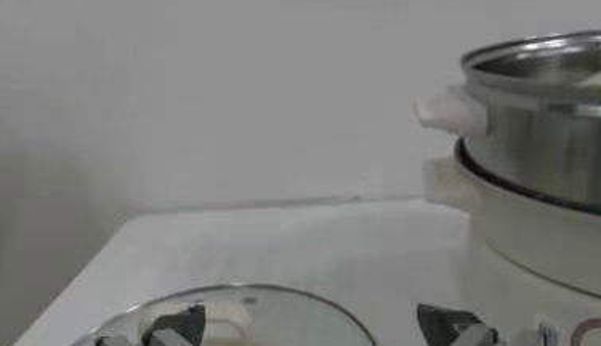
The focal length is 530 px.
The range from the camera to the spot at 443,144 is 70.8 cm.
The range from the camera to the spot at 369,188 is 73.7 cm.
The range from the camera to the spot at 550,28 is 65.2 cm.
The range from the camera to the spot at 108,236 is 79.8 cm.
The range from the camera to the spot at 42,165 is 76.9 cm.
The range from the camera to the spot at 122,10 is 68.7 cm.
